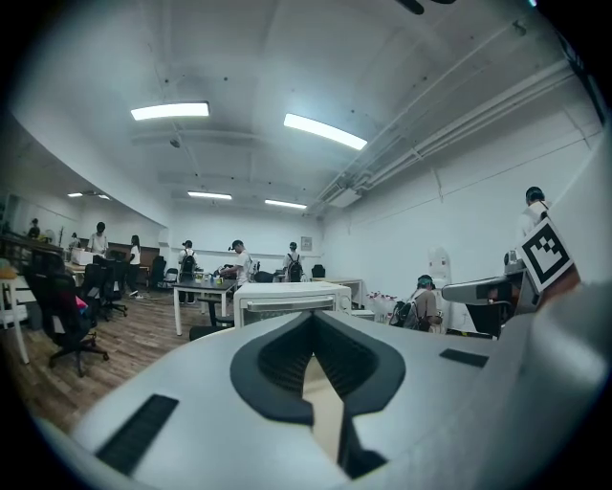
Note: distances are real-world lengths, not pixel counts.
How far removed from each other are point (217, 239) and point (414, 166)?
5491 mm

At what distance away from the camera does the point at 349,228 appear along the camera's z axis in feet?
13.575

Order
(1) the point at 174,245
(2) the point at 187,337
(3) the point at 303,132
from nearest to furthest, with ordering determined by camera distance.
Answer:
(2) the point at 187,337, (3) the point at 303,132, (1) the point at 174,245

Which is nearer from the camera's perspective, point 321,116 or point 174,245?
point 321,116

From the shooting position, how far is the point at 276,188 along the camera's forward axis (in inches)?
160.81

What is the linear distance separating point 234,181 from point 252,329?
14.683 ft

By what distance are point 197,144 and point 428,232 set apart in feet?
15.155

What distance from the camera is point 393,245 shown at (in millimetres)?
2697

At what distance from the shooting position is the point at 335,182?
325.9cm

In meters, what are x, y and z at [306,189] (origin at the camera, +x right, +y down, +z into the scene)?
(-0.025, -1.578, 4.238)

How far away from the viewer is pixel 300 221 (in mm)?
5314

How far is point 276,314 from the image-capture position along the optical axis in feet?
1.493

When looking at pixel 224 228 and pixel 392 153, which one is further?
pixel 224 228

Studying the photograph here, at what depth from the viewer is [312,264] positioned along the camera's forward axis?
17.625 feet

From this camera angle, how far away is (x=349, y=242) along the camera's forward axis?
4.073 m

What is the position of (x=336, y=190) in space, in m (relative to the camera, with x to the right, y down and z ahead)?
(0.718, -1.272, 3.452)

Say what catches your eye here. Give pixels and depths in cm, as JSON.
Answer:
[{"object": "oven", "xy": [293, 299], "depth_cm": 46.3}]

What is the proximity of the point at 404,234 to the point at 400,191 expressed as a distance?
2.997 ft
